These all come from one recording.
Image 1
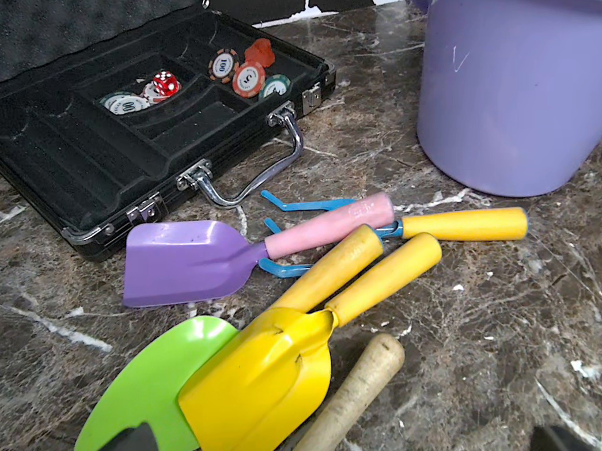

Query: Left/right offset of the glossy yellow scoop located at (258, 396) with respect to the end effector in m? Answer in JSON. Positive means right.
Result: {"right_m": -0.047}
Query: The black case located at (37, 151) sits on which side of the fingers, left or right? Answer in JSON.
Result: {"value": "left"}
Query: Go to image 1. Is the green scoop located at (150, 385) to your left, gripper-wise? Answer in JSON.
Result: {"value": true}
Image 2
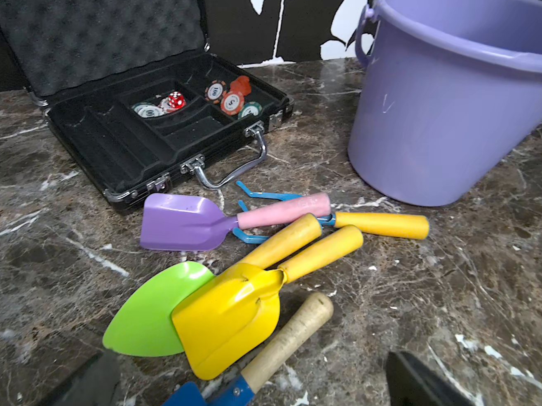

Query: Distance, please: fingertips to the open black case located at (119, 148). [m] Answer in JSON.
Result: {"value_m": 0.338}
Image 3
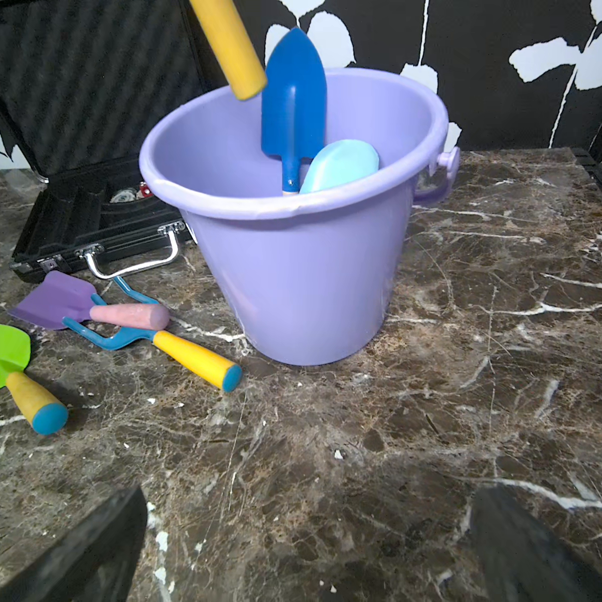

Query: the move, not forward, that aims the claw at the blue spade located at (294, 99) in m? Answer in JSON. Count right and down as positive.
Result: {"right_m": -0.012, "down_m": -0.111}
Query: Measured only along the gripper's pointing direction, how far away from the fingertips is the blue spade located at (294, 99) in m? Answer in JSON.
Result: {"value_m": 0.291}
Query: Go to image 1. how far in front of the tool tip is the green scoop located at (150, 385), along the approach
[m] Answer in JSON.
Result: {"value_m": 0.104}
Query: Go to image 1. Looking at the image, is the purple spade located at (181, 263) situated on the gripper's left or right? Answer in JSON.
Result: {"value": "left"}
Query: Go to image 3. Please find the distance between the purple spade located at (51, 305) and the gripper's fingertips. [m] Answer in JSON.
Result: {"value_m": 0.430}
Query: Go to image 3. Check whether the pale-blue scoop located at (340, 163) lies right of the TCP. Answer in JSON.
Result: {"value": true}
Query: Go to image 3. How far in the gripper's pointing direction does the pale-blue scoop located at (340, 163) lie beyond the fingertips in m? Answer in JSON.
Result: {"value_m": 0.268}
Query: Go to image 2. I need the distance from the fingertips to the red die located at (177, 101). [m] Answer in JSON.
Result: {"value_m": 0.397}
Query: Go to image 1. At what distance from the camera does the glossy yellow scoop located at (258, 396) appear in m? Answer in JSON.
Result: {"value_m": 0.221}
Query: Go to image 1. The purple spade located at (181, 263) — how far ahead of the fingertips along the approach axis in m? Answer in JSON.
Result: {"value_m": 0.181}
